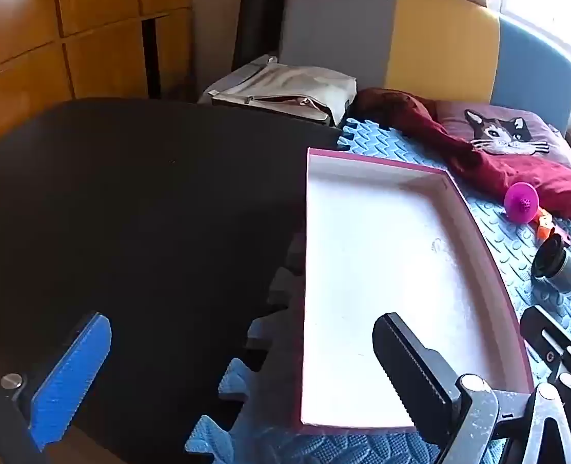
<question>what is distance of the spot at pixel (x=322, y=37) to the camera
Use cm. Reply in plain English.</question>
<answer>The spot at pixel (x=322, y=37) sits 90.7 cm from the camera.</answer>
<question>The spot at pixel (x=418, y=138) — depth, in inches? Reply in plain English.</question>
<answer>Measured from the camera, the spot at pixel (x=418, y=138) is 19.7 in away.</answer>
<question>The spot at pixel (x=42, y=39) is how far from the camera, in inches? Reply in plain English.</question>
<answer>The spot at pixel (x=42, y=39) is at a depth of 20.7 in.</answer>
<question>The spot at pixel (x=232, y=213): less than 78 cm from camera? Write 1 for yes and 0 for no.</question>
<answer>1</answer>
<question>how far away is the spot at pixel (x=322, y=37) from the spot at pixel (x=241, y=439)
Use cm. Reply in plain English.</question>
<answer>Going straight from the spot at pixel (x=241, y=439) to the spot at pixel (x=322, y=37) covers 108.6 cm.</answer>
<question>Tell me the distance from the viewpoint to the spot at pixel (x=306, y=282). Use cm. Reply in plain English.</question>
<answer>Along the camera's viewing axis, the spot at pixel (x=306, y=282) is 22.1 cm out.</answer>
